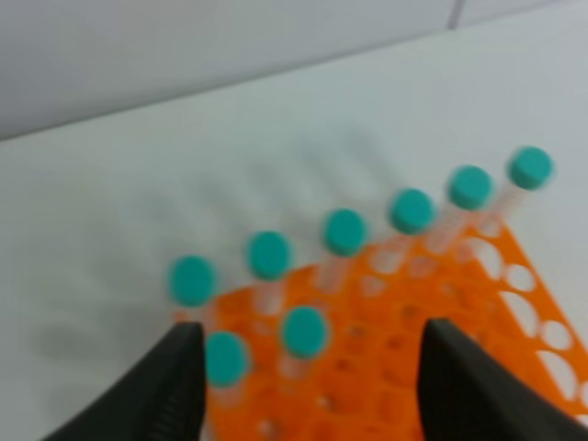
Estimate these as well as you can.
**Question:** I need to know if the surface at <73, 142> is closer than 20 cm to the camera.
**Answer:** No.

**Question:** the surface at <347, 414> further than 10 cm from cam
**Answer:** Yes.

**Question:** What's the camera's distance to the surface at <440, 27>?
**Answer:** Looks like 47.7 cm.

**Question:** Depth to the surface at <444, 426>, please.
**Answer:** 10.3 cm or so.

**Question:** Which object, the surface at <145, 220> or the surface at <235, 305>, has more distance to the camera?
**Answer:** The surface at <145, 220> is the more distant one.

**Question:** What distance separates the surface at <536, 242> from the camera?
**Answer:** Roughly 37.1 cm from the viewpoint.

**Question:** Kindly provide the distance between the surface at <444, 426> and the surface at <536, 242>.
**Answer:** 29.9 cm or so.

